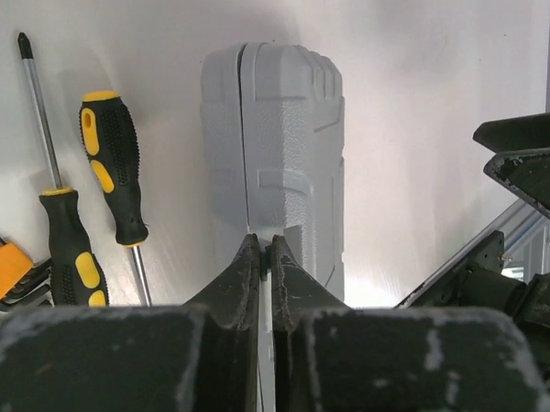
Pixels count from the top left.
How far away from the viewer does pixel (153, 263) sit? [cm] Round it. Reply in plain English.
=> Roughly 22 centimeters.
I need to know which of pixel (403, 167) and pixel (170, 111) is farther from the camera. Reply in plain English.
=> Pixel (403, 167) is deeper.
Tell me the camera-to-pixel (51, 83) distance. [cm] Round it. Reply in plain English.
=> Estimated at 17 centimeters.
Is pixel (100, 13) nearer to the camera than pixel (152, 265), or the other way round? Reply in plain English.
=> Pixel (100, 13) sits closer.
